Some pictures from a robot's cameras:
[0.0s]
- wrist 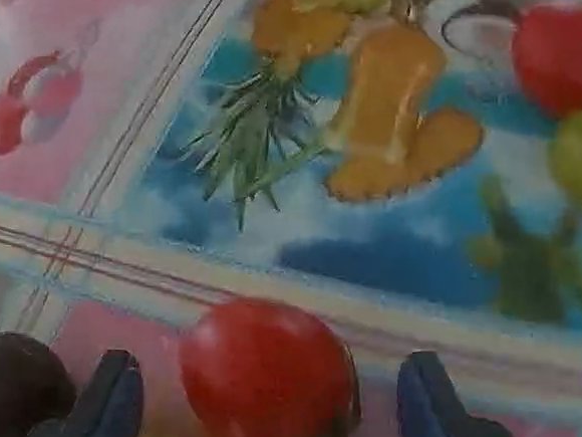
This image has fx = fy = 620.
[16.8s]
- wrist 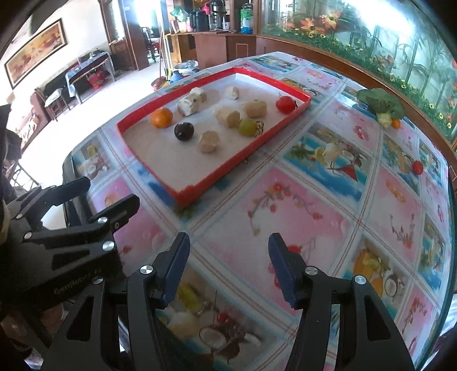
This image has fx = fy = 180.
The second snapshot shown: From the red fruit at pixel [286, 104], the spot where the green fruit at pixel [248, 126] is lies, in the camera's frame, 6.9 cm left, 5.5 cm down and 2.7 cm back.
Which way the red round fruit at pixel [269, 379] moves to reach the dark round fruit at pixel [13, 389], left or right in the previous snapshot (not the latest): left.
